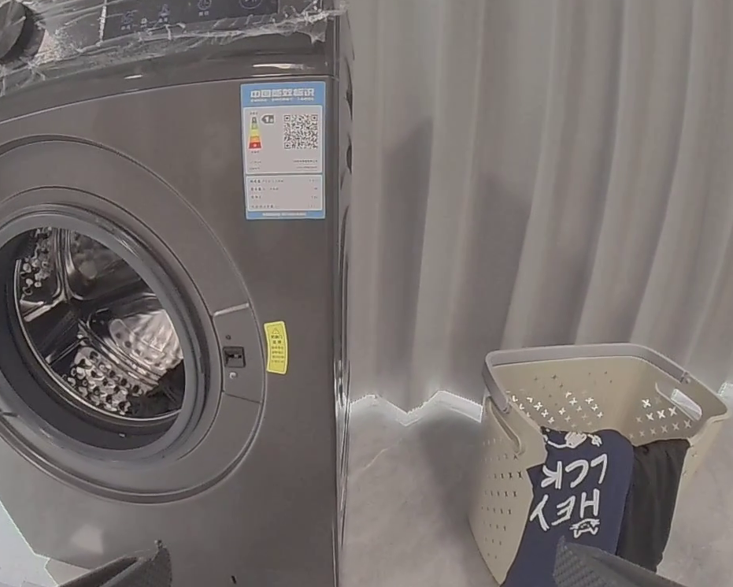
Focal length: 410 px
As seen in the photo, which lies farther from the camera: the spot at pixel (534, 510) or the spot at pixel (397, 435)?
Farther: the spot at pixel (397, 435)

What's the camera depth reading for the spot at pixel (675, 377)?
The spot at pixel (675, 377) sits about 24.7 inches away.

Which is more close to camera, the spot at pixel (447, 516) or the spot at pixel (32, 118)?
The spot at pixel (32, 118) is closer to the camera.

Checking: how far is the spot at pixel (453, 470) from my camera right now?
Depth: 34.3 inches.

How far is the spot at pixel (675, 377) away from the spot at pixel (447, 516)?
It comes to 20.3 inches.

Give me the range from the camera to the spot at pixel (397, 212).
36.2 inches.

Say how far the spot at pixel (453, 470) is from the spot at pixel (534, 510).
It's about 17.9 inches.

